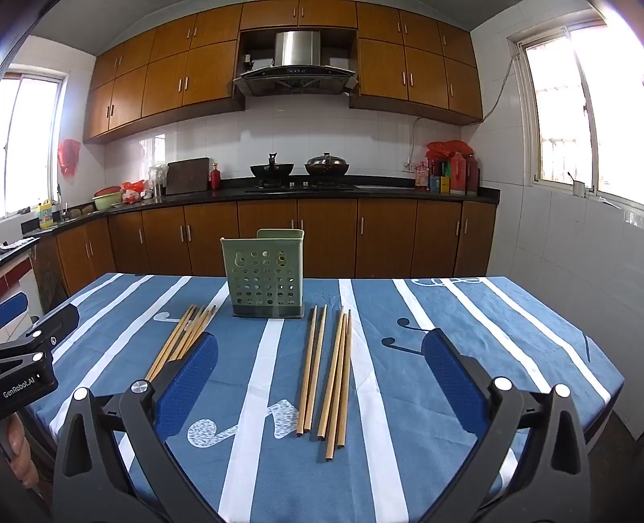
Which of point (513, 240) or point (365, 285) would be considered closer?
point (365, 285)

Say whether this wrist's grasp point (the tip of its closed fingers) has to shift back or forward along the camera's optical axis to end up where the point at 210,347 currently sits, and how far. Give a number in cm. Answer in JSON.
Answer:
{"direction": "back", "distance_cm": 2.7}

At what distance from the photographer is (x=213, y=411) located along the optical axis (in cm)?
22.6

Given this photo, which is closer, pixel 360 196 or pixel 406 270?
pixel 360 196

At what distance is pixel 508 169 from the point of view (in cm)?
142.4

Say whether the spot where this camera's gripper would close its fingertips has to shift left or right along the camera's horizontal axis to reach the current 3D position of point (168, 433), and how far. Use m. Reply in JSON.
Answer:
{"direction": "left", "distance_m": 0.052}

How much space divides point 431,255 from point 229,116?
6.618 ft

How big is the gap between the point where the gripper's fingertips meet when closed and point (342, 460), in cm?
16.4

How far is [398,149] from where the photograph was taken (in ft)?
6.51

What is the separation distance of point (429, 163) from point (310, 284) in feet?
6.32

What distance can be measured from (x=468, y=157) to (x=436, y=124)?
1.616ft

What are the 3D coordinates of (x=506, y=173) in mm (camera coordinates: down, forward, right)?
(-682, 1447, 1434)

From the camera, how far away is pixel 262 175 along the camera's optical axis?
164.6cm

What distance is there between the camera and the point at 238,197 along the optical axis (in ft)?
4.84

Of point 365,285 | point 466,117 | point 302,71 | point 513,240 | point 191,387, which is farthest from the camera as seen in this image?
point 466,117

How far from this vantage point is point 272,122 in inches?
72.46

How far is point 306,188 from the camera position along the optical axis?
1582 mm

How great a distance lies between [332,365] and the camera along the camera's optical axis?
0.31m

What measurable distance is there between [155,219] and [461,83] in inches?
104.45

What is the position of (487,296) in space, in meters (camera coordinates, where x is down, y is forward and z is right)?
(0.084, 0.495, 0.395)

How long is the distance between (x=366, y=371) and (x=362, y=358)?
0.03 m

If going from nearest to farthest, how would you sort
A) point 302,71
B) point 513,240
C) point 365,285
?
point 365,285
point 302,71
point 513,240

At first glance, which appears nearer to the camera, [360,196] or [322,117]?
[360,196]

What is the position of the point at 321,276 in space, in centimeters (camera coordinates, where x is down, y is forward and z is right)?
(10.6, 169.8, -0.2)

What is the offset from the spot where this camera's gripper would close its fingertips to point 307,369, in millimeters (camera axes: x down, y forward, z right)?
(104, 174, -20)

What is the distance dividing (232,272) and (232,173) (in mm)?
1838

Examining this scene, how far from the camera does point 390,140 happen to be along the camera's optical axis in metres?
1.96
